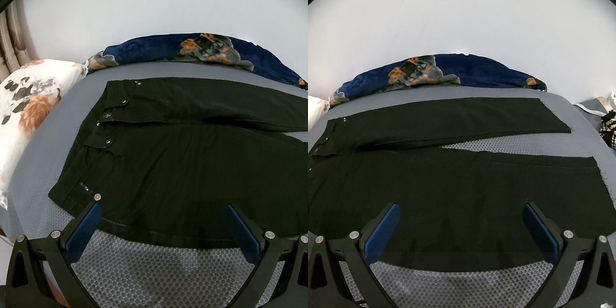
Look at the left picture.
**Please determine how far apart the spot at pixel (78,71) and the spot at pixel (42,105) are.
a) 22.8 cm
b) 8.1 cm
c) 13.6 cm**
a)

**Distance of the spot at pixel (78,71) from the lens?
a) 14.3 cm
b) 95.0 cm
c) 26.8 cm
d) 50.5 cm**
d)

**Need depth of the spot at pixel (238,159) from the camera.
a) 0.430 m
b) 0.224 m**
b)

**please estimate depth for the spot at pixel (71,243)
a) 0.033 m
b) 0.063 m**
b)

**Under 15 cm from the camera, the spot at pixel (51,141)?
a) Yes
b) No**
b)

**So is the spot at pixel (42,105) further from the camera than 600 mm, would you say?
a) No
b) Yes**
a)

